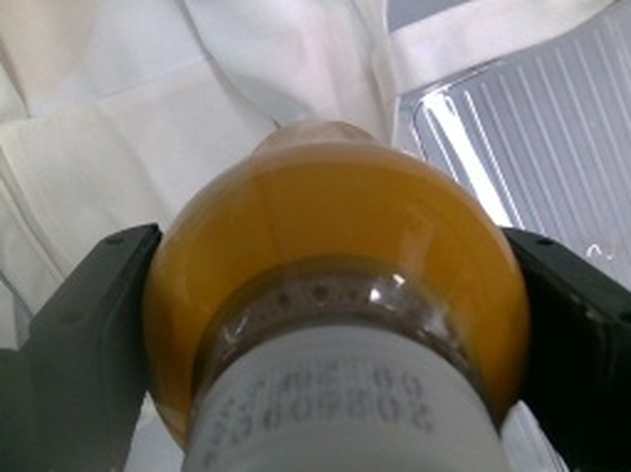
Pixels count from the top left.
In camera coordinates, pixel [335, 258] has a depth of 2.9 in.
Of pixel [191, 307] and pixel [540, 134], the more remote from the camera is pixel [540, 134].
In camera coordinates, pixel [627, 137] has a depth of 11.9 in.
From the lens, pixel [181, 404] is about 3.1 in away.
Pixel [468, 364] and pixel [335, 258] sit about 0.9 in from each other.
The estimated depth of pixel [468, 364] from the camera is 3.0 in.
